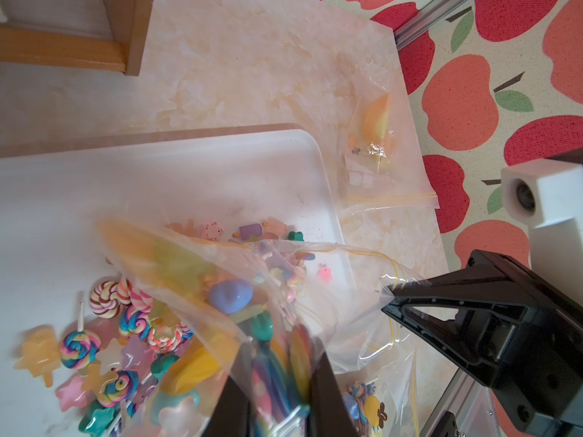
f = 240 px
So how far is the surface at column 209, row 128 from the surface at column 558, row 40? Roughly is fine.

About 61 centimeters.

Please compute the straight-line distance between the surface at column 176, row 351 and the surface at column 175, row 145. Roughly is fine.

About 17 centimeters.

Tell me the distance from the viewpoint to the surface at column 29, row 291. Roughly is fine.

About 16 centimeters.

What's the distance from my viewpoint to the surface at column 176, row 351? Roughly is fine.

About 19 centimeters.

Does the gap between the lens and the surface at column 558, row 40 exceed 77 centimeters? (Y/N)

N.

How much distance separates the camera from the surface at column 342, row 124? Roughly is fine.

About 41 centimeters.

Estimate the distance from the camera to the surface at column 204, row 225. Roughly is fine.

About 24 centimeters.

